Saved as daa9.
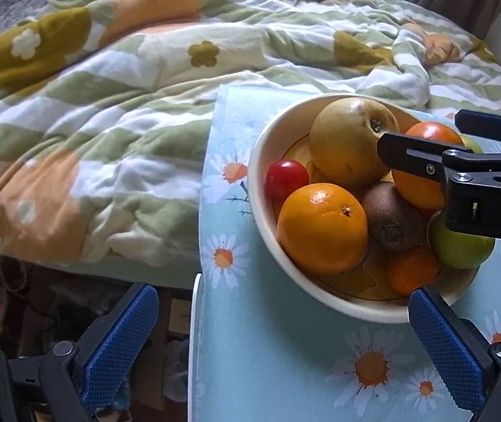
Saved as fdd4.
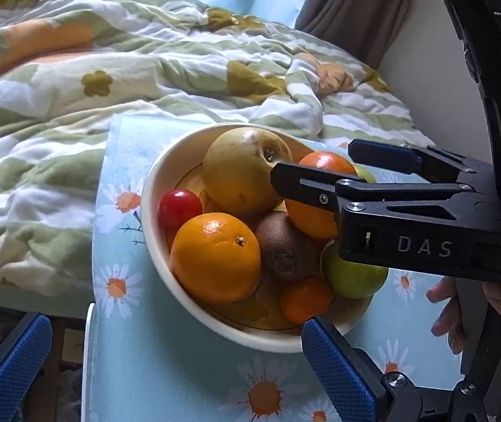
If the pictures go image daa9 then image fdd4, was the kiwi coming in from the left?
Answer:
no
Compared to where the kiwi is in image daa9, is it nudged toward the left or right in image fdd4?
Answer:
left
